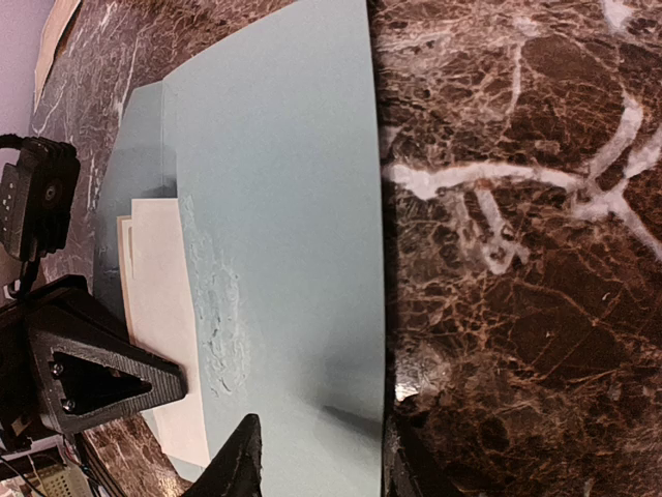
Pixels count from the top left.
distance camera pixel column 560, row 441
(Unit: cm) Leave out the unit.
6.7
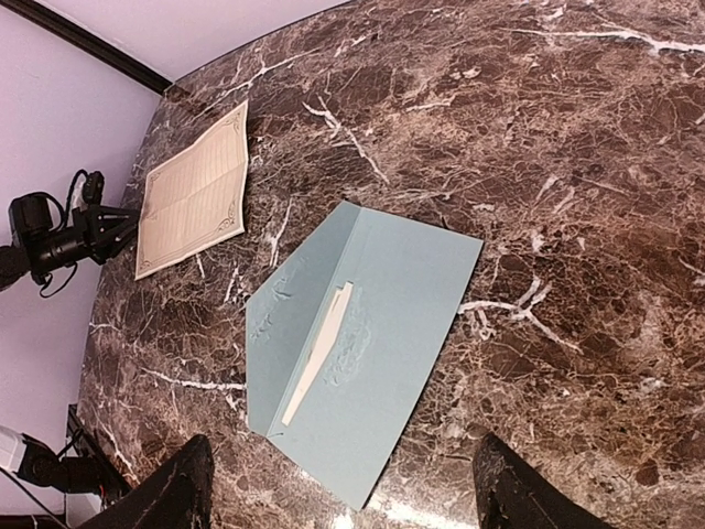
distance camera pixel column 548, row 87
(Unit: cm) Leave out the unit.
24.6
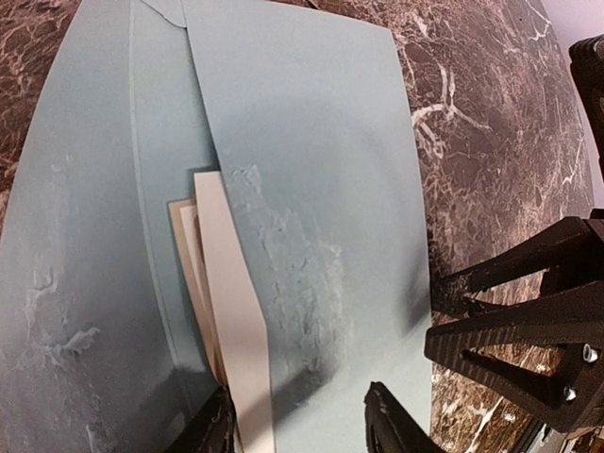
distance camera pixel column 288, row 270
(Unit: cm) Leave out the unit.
10.1
